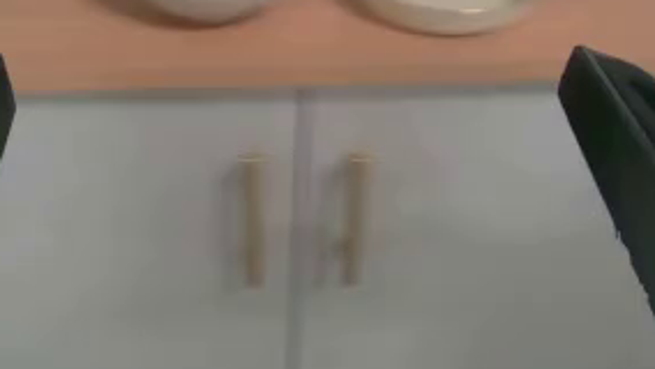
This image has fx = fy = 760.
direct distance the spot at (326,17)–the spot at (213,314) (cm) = 24.2
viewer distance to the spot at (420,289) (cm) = 56.5
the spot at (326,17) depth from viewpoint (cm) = 47.1
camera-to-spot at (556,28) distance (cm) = 46.9
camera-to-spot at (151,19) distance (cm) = 46.4
